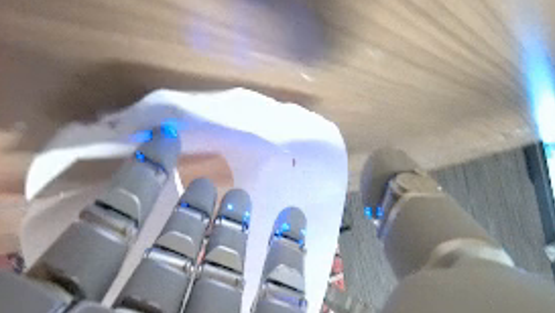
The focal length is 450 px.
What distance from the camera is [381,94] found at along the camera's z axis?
0.694 ft

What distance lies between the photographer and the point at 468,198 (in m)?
1.782

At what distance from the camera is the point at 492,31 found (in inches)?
6.53

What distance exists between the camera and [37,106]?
126mm

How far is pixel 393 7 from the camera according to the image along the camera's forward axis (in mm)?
127

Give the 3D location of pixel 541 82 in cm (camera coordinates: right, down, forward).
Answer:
(15.0, -3.7, 27.7)

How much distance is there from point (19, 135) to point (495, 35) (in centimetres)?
16.4

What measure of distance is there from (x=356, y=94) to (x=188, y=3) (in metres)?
0.114

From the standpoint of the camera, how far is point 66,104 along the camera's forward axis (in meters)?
0.131

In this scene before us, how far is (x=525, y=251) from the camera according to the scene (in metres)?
1.771

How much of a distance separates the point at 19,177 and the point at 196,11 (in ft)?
0.443

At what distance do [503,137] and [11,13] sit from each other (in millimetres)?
539

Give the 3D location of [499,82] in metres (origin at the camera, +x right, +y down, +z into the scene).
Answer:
(0.113, -0.033, 0.248)

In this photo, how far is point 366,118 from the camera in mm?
249

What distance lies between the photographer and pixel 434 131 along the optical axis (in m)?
0.354

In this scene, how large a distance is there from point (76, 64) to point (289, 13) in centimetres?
5.2

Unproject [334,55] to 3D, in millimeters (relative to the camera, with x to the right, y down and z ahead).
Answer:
(17, -28, 149)
